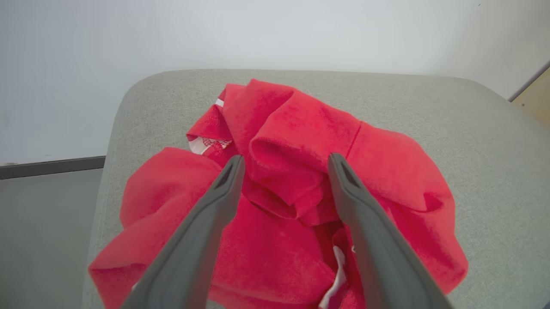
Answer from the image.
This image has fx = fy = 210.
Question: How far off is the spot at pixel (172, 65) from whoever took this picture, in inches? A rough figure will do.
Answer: 17 inches.

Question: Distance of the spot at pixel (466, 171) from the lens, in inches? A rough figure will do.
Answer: 12 inches.

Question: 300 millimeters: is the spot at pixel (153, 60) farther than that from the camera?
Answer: Yes.

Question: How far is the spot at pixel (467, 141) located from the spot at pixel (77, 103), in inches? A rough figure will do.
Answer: 31 inches.

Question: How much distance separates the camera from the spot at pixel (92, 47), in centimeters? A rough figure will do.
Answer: 38 centimeters.

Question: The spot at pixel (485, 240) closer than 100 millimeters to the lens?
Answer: No.

